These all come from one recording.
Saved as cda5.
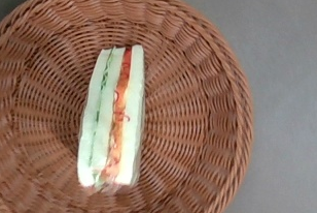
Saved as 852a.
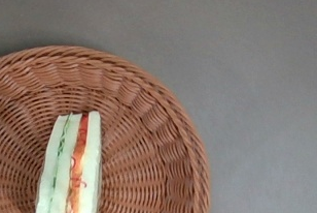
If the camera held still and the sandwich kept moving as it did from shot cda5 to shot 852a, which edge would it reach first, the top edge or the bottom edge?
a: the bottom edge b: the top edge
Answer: a: the bottom edge
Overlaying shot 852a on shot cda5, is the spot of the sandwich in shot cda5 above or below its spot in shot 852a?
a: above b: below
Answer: a: above
